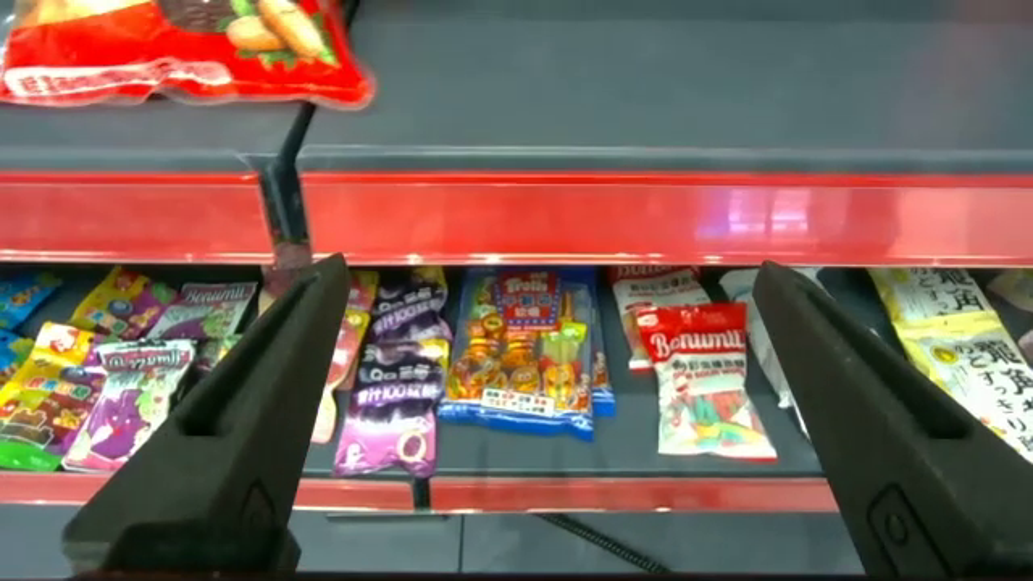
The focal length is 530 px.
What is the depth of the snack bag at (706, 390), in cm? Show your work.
Physical size: about 16.7 cm
Endpoints: (693, 307), (717, 455)
Size in pixels = sqrt((717 - 693)^2 + (455 - 307)^2) = 150 px
Depth = focal length * physical size / size in pixels = 530 * 16.7 / 150 = 59.0 cm
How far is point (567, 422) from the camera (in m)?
0.53
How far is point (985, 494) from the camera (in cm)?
6.8
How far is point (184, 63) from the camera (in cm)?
23.3
